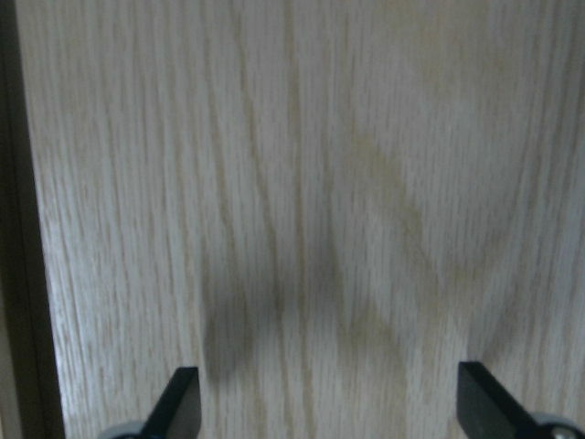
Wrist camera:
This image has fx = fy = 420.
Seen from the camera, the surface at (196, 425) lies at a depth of 13.9 centimeters.
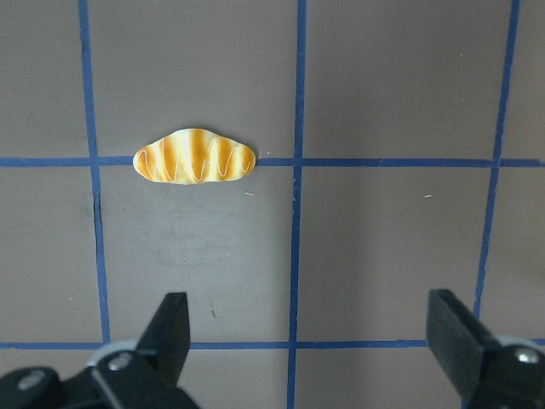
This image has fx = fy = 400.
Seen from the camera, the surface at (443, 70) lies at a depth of 46.1 centimeters.
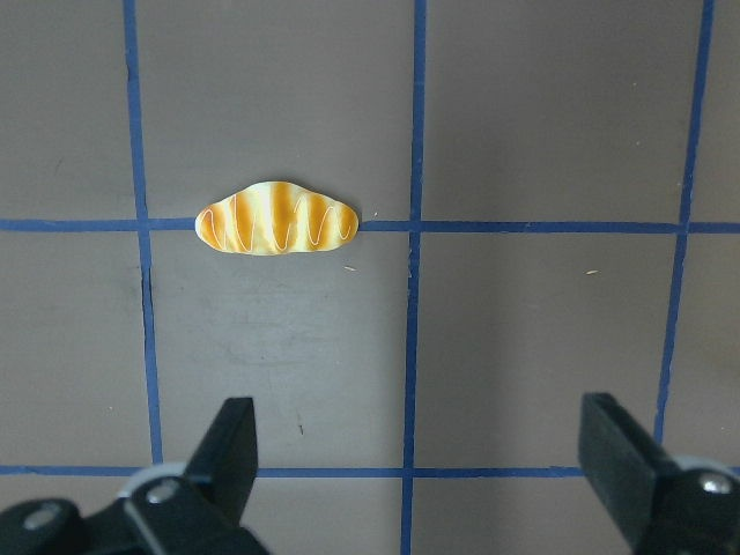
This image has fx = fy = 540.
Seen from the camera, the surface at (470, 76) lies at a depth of 45.9 centimeters.
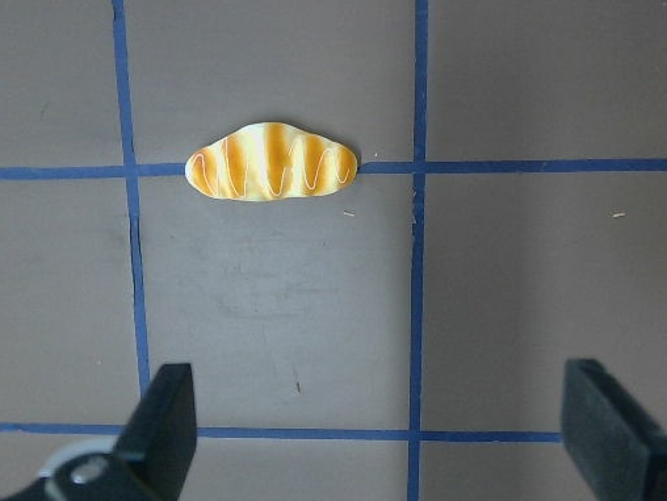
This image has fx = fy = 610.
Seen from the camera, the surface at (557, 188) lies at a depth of 49.8 centimeters.
